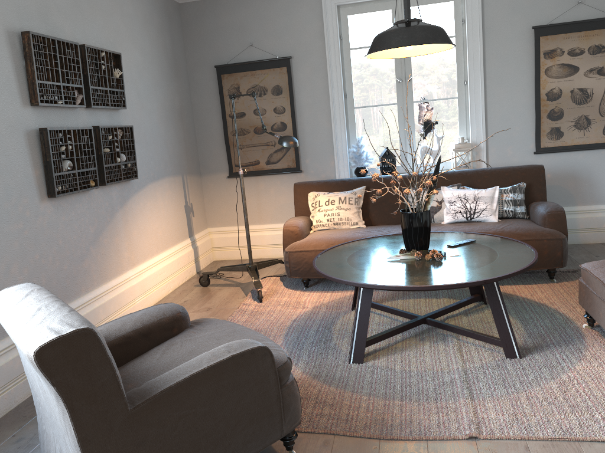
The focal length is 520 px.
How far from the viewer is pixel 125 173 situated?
397 centimetres

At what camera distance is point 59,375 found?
1450 millimetres

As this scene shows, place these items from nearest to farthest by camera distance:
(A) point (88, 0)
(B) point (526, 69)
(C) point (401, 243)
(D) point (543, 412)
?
(D) point (543, 412), (C) point (401, 243), (A) point (88, 0), (B) point (526, 69)

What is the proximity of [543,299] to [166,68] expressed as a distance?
373 cm

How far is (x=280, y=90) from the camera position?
17.0 ft

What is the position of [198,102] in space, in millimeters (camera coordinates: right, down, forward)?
(-1067, -1244, 5389)

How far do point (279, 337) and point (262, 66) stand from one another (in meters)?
2.94

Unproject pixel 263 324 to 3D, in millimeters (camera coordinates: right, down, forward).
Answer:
(-263, 676, 3502)

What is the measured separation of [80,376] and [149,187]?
3.08 m

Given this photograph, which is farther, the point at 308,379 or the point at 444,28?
the point at 444,28

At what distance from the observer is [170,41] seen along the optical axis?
498 centimetres

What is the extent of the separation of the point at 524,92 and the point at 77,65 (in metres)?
3.78

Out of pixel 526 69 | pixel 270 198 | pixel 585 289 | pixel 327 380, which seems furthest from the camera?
pixel 270 198

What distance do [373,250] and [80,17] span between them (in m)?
2.54

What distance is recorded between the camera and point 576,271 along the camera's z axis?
408 cm

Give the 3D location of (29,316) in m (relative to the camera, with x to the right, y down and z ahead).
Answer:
(-0.85, 0.29, 1.64)

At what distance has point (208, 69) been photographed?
5308 mm

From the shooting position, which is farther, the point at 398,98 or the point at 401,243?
the point at 398,98

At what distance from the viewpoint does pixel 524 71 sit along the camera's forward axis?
477 centimetres

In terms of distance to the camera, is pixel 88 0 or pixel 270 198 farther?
pixel 270 198

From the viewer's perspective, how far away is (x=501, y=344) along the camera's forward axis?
9.02ft

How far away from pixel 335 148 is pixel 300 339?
2484 millimetres

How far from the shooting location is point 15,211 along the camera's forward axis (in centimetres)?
289
